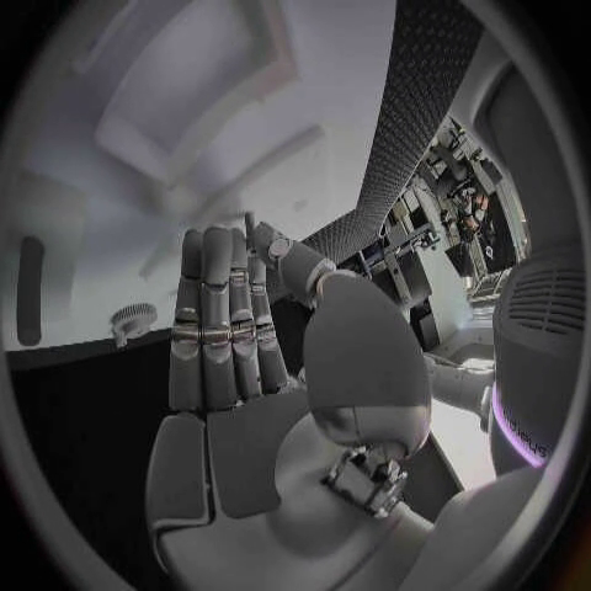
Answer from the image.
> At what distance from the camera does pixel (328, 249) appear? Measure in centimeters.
39 cm
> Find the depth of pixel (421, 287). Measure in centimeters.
107 cm
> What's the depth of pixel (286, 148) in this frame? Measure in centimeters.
9 cm
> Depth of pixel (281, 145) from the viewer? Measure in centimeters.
9 cm
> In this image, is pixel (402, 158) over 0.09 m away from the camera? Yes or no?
Yes
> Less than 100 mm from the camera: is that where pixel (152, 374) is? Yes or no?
No
